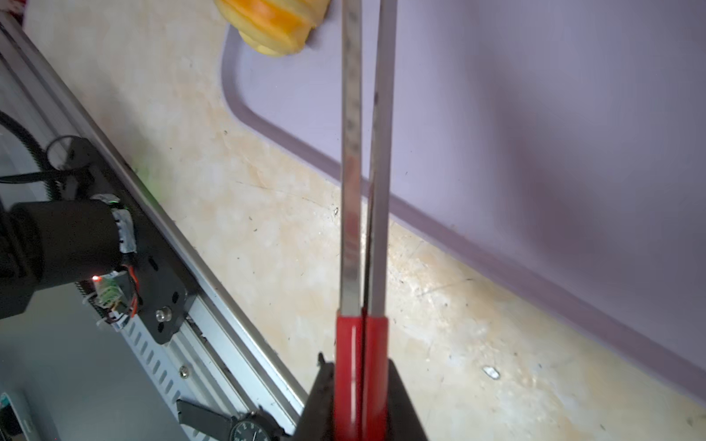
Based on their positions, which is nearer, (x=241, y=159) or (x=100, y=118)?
(x=241, y=159)

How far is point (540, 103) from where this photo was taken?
127mm

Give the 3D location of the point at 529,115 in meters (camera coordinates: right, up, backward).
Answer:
(0.078, 0.043, -0.130)

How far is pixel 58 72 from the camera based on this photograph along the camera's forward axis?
306mm

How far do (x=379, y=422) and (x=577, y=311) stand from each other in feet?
0.374

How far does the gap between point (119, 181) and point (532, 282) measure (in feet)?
1.061

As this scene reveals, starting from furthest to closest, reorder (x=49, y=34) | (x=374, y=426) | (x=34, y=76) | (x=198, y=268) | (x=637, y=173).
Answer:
(x=34, y=76) → (x=49, y=34) → (x=198, y=268) → (x=637, y=173) → (x=374, y=426)

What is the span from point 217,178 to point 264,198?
47mm

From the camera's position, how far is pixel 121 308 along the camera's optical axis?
0.285 metres

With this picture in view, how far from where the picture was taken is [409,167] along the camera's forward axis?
0.513ft

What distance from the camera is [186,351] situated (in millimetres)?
252

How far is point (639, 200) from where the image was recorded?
0.117 meters

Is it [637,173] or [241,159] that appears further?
[241,159]

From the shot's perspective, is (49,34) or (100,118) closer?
(100,118)

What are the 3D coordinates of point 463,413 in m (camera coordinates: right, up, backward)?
(0.060, -0.097, -0.161)

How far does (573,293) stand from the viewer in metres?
0.130

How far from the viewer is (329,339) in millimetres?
195

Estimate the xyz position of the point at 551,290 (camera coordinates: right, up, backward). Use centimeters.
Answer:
(9.0, -3.0, -13.3)

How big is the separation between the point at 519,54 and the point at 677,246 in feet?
0.313

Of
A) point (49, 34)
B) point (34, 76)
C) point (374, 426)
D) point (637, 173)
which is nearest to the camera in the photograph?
point (374, 426)

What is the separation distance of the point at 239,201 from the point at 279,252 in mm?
47

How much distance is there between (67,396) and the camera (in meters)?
0.362
